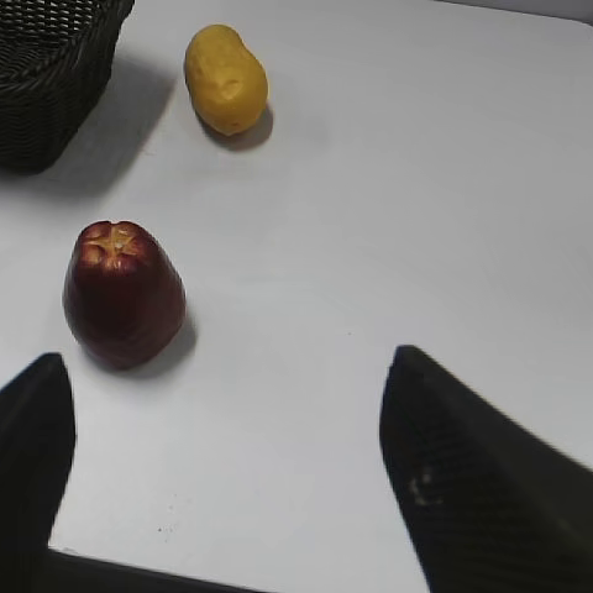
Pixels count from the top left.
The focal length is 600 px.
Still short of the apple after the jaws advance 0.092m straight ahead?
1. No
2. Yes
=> 2
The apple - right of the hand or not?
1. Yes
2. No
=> 2
